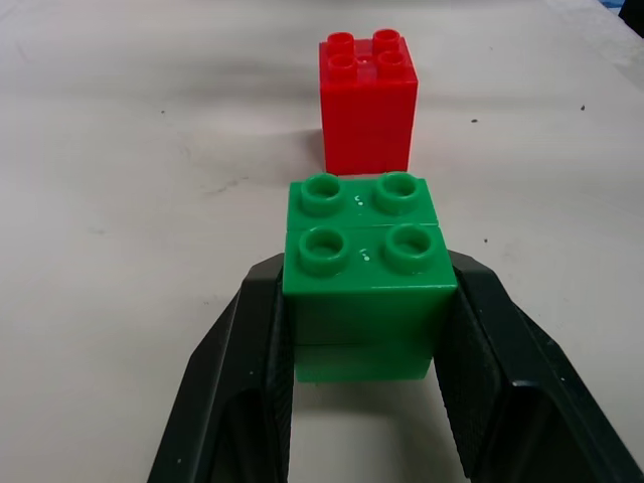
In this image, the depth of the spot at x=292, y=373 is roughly 8.5 cm.
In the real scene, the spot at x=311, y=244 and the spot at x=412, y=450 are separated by 5.1 cm, point to point.
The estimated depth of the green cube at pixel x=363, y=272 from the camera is 7.5 cm.
